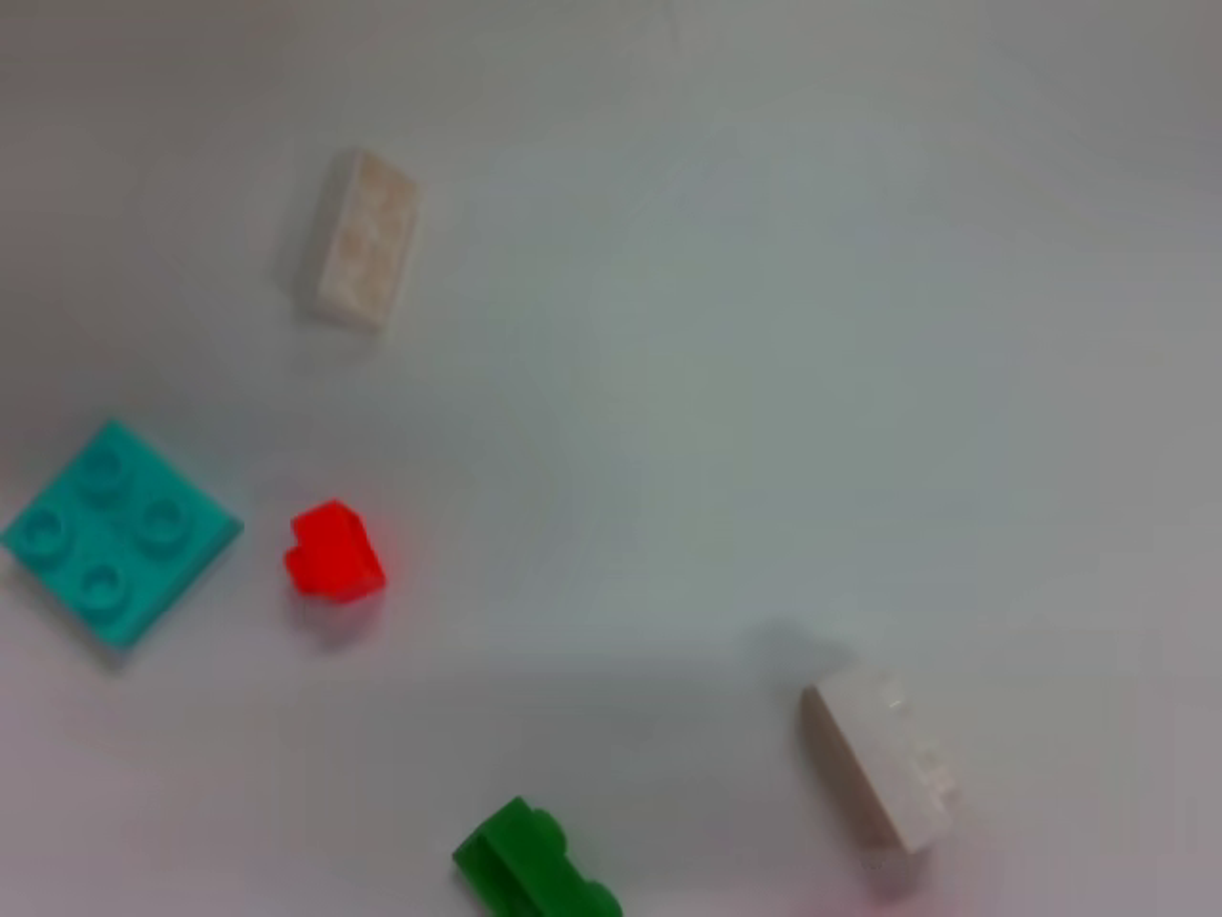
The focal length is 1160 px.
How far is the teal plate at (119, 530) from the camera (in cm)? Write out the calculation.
True size ≈ 3.2 cm
Opposite edges: (57, 599), (179, 472)
Size in pixels = √((179 - 57)² + (599 - 472)²) = 176 px
Distance = focal length · true size / size in pixels = 1160 · 3.2 / 176 = 21.1 cm
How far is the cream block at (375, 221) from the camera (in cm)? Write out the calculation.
True size ≈ 3.2 cm
Opposite edges: (351, 322), (389, 164)
Size in pixels = √((389 - 351)² + (322 - 164)²) = 163 px
Distance = focal length · true size / size in pixels = 1160 · 3.2 / 163 = 22.8 cm
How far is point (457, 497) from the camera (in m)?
0.226
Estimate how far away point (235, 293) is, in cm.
23.7
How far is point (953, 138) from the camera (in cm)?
23.6
